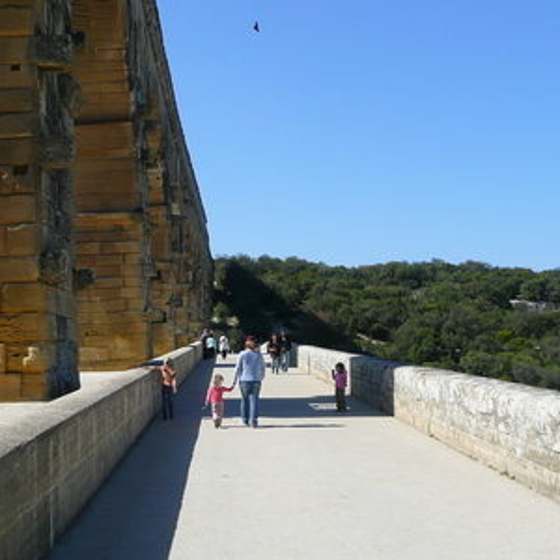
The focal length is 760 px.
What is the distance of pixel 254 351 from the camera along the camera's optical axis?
10183 millimetres

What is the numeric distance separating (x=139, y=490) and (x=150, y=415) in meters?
4.48

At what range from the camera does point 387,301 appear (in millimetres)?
60623

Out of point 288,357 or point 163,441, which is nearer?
point 163,441

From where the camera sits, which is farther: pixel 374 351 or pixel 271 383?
pixel 374 351

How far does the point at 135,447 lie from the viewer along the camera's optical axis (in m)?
8.27

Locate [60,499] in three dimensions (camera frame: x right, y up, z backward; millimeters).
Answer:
(-1336, -1337, -4578)

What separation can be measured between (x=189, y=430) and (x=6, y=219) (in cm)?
432

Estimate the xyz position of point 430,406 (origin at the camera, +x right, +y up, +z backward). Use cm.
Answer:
(175, -148, -903)

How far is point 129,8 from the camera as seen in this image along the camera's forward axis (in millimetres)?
13324

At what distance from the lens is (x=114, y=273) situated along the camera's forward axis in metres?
14.4

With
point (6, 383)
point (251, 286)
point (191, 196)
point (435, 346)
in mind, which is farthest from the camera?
point (251, 286)

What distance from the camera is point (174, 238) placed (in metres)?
22.8

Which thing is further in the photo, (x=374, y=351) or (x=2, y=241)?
(x=374, y=351)

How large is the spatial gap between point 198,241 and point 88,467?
108 feet

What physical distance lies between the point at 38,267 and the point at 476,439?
4339 mm

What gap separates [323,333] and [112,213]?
41609mm

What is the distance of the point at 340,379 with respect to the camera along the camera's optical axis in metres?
11.4

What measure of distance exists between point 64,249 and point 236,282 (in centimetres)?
5678

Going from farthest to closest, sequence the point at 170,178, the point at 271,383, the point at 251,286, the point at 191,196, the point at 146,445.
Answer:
the point at 251,286 > the point at 191,196 > the point at 170,178 > the point at 271,383 > the point at 146,445

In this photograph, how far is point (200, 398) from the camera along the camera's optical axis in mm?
14433

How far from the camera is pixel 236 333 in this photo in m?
52.1

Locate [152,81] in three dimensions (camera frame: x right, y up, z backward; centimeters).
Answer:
(-301, 467, -1790)
